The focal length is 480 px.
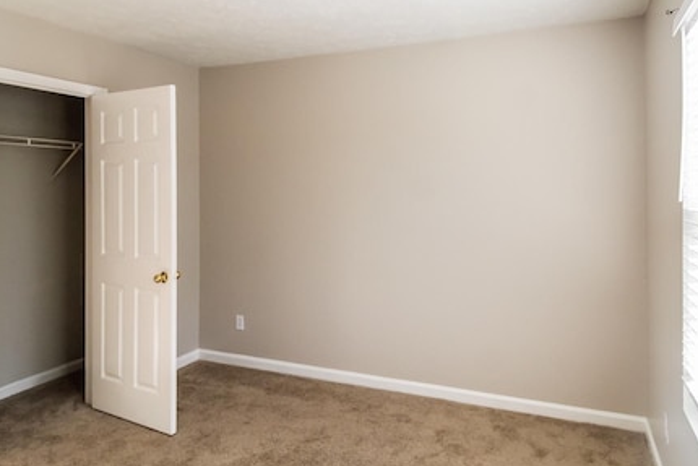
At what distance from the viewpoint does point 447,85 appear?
3.09 meters

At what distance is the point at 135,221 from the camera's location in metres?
3.02

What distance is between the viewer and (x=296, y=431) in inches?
116

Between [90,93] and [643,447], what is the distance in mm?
3890

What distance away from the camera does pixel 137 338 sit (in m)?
3.07

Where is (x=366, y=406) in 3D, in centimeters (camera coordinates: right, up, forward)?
(12, -112, 324)

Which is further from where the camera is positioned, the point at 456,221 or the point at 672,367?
the point at 456,221

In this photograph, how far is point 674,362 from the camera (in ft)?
6.53

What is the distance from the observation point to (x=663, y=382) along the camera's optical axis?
89.2 inches

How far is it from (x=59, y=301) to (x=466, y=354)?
10.0 ft

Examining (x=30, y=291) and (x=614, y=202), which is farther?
(x=30, y=291)

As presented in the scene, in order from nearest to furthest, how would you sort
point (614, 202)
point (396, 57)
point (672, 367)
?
1. point (672, 367)
2. point (614, 202)
3. point (396, 57)

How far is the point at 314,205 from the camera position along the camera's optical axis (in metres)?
3.63

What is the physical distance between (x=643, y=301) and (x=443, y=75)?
6.04 ft

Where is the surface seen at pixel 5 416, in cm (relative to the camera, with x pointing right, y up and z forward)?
(-211, -112, 324)

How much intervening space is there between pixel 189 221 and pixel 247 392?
143cm

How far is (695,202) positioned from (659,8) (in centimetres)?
103

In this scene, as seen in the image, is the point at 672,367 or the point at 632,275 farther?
the point at 632,275

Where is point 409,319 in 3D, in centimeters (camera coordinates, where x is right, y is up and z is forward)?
(43, -59, 338)

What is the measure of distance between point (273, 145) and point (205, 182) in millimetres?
729

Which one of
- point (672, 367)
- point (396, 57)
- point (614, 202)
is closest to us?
point (672, 367)

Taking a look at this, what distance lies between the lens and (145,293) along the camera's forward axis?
9.88 feet

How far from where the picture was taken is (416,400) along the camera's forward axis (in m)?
3.31
